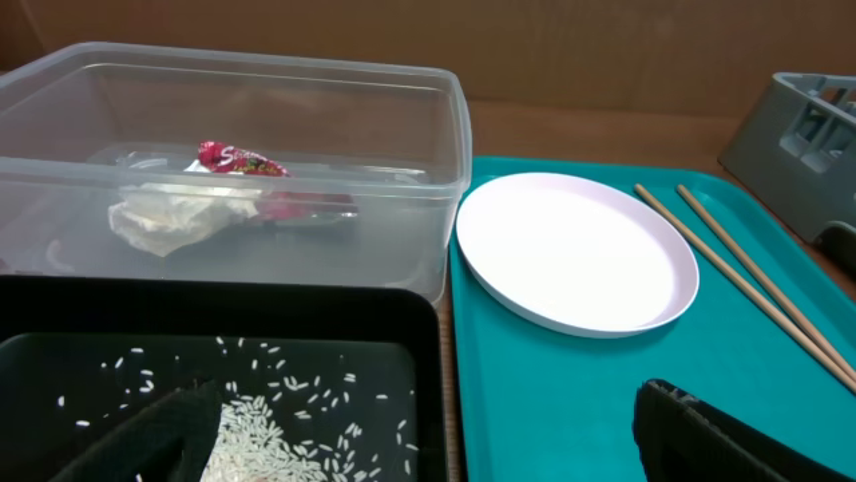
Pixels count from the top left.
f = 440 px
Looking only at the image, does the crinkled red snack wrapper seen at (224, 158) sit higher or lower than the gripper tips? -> Higher
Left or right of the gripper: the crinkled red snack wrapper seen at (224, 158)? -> Left
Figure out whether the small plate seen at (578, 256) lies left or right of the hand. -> Right
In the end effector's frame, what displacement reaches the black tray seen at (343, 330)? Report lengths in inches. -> Left 2.1 in, then down 3.7 in, then forward 5.8 in
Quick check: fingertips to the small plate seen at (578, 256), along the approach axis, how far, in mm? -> 240 mm
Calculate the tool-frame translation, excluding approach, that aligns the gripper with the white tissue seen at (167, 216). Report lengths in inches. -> Left 6.2 in, then down 1.1 in
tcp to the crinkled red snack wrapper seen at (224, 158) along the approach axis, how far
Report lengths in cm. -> 25.7 cm
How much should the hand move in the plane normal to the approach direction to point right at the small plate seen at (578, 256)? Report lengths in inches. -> Right 4.7 in, then down 3.6 in
